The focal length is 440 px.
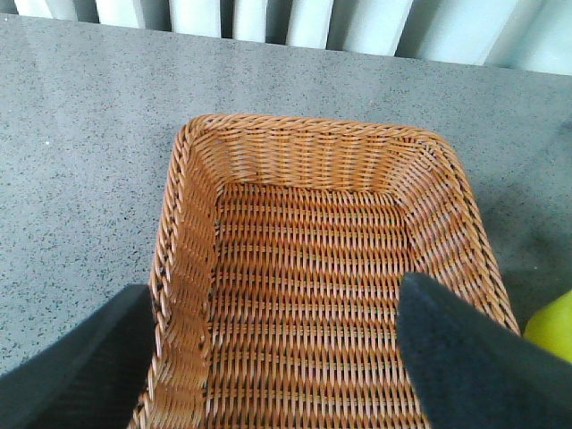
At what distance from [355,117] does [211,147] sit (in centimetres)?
19.4

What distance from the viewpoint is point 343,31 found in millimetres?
575

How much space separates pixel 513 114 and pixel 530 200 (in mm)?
138

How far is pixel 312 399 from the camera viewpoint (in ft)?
1.002

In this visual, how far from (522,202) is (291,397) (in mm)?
315

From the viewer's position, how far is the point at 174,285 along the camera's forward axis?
0.291 m

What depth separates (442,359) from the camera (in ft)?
0.291

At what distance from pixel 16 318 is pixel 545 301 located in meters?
0.430

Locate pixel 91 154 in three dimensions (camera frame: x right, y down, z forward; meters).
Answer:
(-0.187, -0.039, 0.424)

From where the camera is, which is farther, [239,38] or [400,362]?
[239,38]

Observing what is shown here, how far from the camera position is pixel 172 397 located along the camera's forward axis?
10.42 inches

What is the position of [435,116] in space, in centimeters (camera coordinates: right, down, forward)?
(17.8, -9.3, 52.5)

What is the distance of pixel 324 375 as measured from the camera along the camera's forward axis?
0.316m

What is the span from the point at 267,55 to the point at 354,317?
353mm

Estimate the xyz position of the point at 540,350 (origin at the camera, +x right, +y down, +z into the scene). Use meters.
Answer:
(0.043, 0.027, 0.075)

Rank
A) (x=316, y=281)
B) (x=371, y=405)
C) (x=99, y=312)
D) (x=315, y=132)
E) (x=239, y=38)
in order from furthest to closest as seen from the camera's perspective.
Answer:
(x=239, y=38), (x=315, y=132), (x=316, y=281), (x=371, y=405), (x=99, y=312)

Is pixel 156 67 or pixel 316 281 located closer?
pixel 316 281

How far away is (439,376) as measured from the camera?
9.0 cm

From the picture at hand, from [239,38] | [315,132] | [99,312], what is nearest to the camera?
[99,312]

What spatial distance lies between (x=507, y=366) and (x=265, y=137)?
0.336 meters

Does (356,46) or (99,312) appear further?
(356,46)

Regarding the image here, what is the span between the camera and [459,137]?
0.508 meters

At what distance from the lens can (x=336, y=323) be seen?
0.340m
